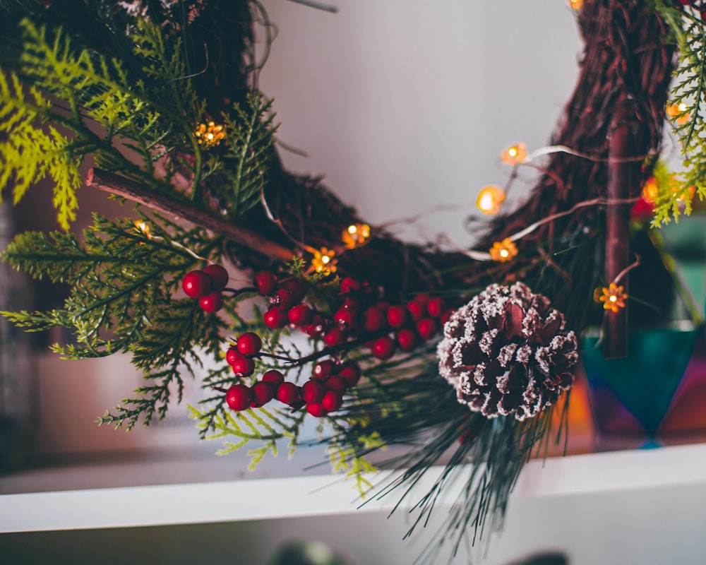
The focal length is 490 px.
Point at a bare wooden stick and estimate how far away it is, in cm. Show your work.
Pixel: (620, 222)
Endpoints: (613, 355), (624, 103)
Span in pixels = sqrt((624 - 613)**2 + (355 - 103)**2) = 252 px
Actual span ~ 11.2 cm
Distance from the camera = focal length * actual span / span in pixels = 490 * 11.2 / 252 = 21.8 cm
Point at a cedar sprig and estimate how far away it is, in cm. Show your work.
Pixel: (246, 154)
Endpoints: (231, 216), (258, 93)
Span in pixels = sqrt((258 - 231)**2 + (216 - 93)**2) = 126 px
Actual span ~ 5.2 cm
Distance from the camera = focal length * actual span / span in pixels = 490 * 5.2 / 126 = 20.2 cm
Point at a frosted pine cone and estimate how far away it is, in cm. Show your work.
Pixel: (507, 353)
Endpoints: (444, 332), (572, 376)
Span in pixels = sqrt((572 - 444)**2 + (376 - 332)**2) = 135 px
Actual span ~ 5.2 cm
Distance from the camera = focal length * actual span / span in pixels = 490 * 5.2 / 135 = 18.9 cm
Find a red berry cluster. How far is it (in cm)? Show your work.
Pixel: (336, 338)
Endpoints: (234, 370), (444, 302)
Span in pixels = sqrt((444 - 234)**2 + (370 - 302)**2) = 221 px
Actual span ~ 9.2 cm
Distance from the camera = focal length * actual span / span in pixels = 490 * 9.2 / 221 = 20.4 cm
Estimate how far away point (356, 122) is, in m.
0.301
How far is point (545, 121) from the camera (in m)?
0.310
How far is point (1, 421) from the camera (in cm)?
24.8
